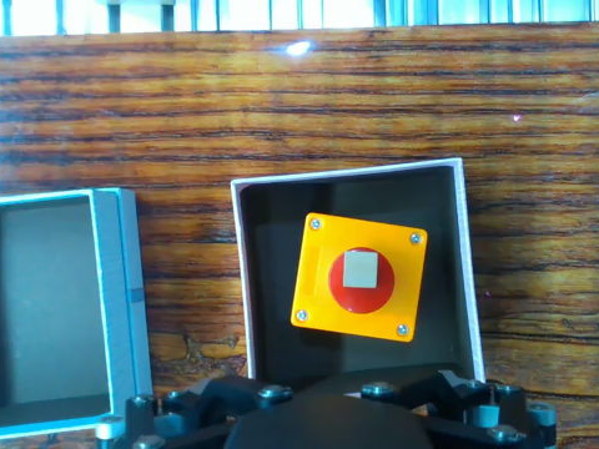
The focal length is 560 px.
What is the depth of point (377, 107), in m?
0.429
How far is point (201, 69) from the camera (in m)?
0.427
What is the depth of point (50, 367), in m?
0.418
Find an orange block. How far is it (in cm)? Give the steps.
Position in the image: (373, 311)
Endpoints: (299, 268), (420, 286)
Size in pixels = sqrt((420 - 299)**2 + (286 - 268)**2) = 122 px
True size ~ 7.7 cm
Depth = focal length * true size / size in pixels = 560 * 7.7 / 122 = 35.3 cm
